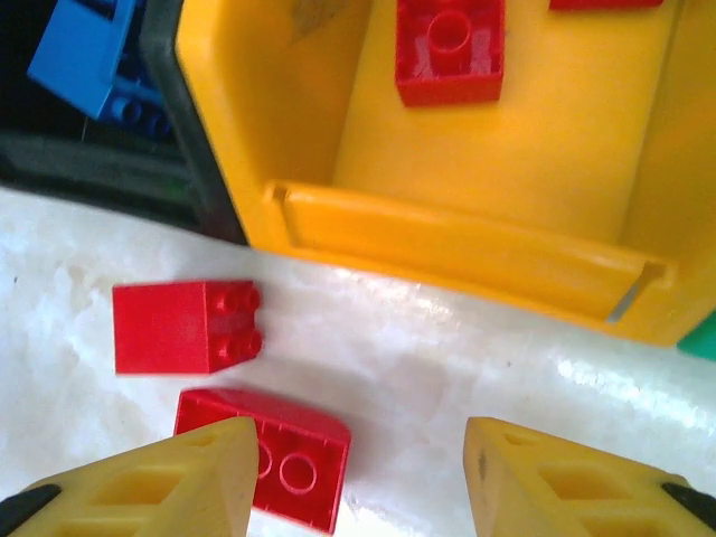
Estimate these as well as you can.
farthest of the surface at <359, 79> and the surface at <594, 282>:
the surface at <359, 79>
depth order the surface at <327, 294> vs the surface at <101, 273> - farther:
the surface at <101, 273>
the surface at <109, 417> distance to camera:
192 millimeters
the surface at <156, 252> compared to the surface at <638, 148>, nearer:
the surface at <638, 148>
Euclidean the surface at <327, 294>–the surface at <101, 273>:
106 millimeters
